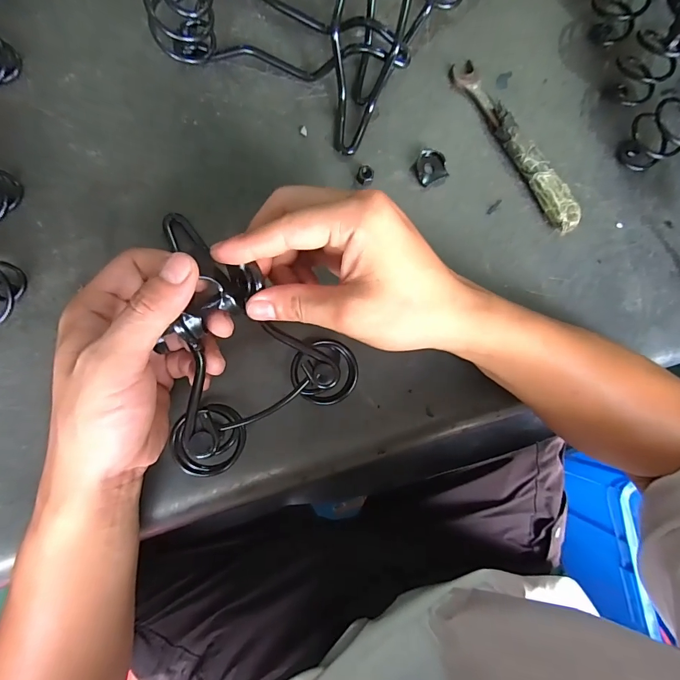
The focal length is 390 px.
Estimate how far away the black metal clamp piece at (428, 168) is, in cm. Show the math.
Endpoints: (422, 150), (437, 181)
Physical size ≈ 2.9 cm
Apparent size = √((437 − 422)² + (181 − 150)²) = 34 px
Depth = focal length × physical size ÷ apparent size = 390 × 2.9 ÷ 34 = 33.3 cm
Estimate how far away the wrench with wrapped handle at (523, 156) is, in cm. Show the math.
Endpoints: (461, 65), (575, 228)
Physical size ≈ 16.8 cm
Apparent size = √((575 − 461)² + (228 − 65)²) = 199 px
Depth = focal length × physical size ÷ apparent size = 390 × 16.8 ÷ 199 = 32.9 cm
